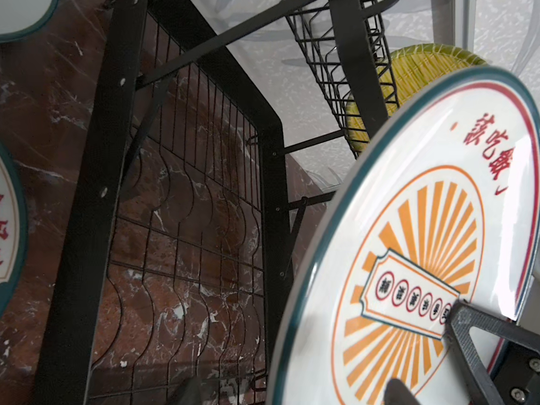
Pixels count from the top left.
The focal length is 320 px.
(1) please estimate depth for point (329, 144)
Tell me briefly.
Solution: The depth is 80.4 centimetres.
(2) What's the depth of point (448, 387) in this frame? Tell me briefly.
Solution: Looks like 17.6 centimetres.
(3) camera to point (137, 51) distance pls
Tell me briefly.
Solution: I'd say 28.3 centimetres.
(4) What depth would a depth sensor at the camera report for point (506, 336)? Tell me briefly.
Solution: Around 17.4 centimetres.
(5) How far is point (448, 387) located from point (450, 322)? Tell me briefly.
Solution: Around 4.1 centimetres.
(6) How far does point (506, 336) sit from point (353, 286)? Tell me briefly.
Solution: Close to 13.3 centimetres.
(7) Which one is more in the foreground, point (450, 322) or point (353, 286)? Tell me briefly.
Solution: Going with point (353, 286).
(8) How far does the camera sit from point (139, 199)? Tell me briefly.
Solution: 33.4 centimetres or so.
